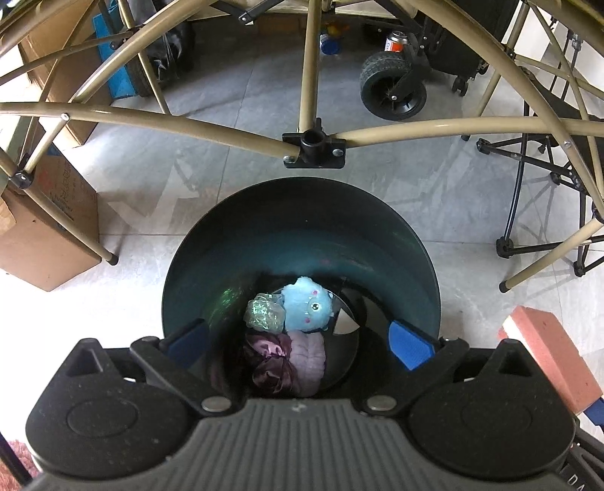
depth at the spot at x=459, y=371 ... 8.0 cm
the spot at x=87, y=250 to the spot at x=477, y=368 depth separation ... 38.6 cm
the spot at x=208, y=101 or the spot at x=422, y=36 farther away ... The spot at x=208, y=101
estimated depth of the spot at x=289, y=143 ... 20.6 cm
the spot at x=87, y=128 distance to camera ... 66.3 cm
